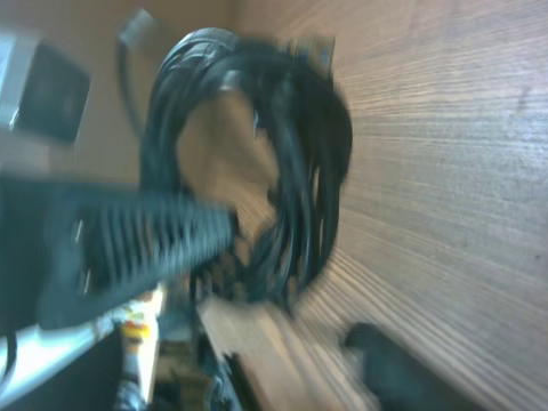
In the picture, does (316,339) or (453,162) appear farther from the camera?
(316,339)

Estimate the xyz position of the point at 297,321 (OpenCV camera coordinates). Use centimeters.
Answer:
(2.4, 12.2, 39.3)

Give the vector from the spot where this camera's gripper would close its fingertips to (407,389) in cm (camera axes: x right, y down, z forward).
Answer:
(3.0, -0.2, -2.7)

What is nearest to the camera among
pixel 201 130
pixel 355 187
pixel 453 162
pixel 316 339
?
pixel 453 162

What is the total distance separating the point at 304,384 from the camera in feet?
1.199

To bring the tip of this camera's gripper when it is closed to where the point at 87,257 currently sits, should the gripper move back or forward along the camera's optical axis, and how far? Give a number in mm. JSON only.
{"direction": "forward", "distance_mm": 49}

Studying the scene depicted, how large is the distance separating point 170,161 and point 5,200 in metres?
0.064

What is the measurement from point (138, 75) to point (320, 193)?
2.441ft

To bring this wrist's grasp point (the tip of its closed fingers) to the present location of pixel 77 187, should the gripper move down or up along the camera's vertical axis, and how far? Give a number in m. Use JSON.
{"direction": "up", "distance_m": 0.042}

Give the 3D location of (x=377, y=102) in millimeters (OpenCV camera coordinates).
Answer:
(85, -86, 313)

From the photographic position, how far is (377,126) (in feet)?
1.014

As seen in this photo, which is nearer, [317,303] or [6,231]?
[6,231]

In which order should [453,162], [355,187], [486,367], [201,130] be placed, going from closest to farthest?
[486,367], [453,162], [355,187], [201,130]

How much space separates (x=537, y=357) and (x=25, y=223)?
234mm

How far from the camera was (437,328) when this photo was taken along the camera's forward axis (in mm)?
234

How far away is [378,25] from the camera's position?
0.323 meters

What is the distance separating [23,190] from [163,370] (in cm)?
243.5

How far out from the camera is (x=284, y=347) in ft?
1.349

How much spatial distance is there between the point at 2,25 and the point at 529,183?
34.16 inches

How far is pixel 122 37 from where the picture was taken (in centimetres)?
74.0

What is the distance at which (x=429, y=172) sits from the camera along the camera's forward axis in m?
0.254

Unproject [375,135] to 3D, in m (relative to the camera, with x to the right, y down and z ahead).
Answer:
(0.083, -0.058, 0.311)

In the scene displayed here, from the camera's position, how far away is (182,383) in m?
2.266

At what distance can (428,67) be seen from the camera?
0.868 feet

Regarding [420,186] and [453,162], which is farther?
[420,186]

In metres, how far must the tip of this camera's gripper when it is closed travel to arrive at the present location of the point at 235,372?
0.458

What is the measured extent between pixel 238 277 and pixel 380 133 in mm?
199
